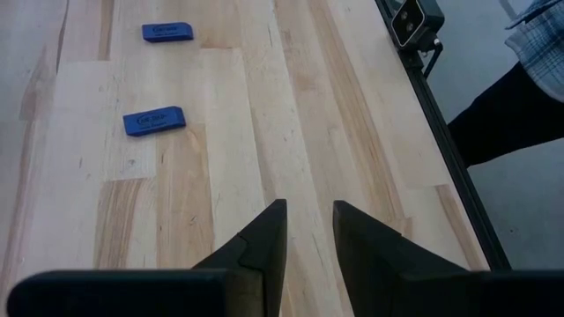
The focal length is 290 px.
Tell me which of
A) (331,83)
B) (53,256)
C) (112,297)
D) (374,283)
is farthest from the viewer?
(331,83)

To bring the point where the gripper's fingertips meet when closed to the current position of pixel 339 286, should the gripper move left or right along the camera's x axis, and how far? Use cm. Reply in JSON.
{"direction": "right", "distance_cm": 3.3}

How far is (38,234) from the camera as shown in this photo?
0.20m

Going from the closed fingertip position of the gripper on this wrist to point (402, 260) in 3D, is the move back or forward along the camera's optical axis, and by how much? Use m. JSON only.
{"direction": "back", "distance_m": 0.047}

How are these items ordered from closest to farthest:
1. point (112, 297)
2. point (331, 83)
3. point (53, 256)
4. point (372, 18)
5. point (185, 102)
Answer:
point (112, 297)
point (53, 256)
point (185, 102)
point (331, 83)
point (372, 18)

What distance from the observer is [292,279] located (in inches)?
8.60

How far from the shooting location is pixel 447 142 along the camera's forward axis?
0.29 metres

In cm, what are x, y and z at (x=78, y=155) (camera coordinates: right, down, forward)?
(-16.8, -0.5, 23.2)

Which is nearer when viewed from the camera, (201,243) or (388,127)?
(201,243)

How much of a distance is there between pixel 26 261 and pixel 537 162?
1251 mm

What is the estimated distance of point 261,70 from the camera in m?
0.30

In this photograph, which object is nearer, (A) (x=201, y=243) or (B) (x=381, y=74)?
(A) (x=201, y=243)

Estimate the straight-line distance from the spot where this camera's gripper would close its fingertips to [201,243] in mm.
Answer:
139

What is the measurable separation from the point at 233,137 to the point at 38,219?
158 millimetres

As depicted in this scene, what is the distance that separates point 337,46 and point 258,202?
0.683 ft

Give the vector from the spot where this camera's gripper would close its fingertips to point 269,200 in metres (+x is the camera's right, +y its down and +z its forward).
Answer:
(-0.023, 0.013, 0.132)

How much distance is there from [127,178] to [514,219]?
1197mm

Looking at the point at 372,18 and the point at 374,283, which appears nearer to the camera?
the point at 374,283

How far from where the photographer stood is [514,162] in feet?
3.20

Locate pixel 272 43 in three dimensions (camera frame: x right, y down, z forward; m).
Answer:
(-0.013, -0.131, 0.315)

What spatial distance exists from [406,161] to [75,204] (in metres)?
0.29

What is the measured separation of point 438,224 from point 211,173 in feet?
0.68

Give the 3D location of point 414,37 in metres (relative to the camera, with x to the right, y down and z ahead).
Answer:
(0.144, -0.137, 0.312)

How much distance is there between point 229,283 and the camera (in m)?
0.04

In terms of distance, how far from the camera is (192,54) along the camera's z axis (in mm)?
292

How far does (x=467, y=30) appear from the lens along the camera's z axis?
1.23 meters

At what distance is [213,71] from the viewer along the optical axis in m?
0.29
